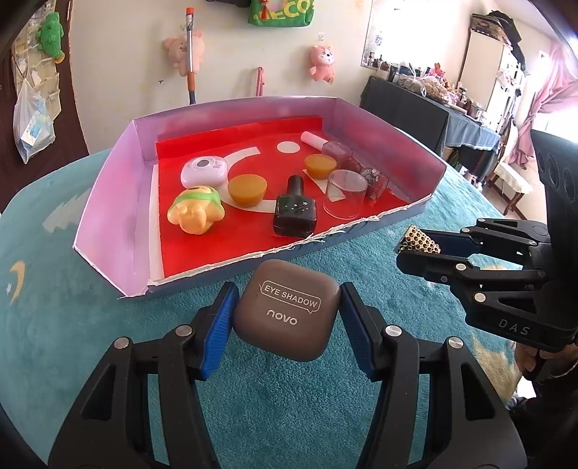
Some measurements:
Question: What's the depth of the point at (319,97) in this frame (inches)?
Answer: 11.9 inches.

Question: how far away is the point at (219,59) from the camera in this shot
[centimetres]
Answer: 85.3 centimetres.

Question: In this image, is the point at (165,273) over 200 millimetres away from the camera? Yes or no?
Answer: No.

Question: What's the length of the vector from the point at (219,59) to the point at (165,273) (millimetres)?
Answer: 1174 millimetres.

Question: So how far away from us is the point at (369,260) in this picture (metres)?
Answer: 0.179 metres.

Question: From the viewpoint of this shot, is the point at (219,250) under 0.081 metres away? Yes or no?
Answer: No.

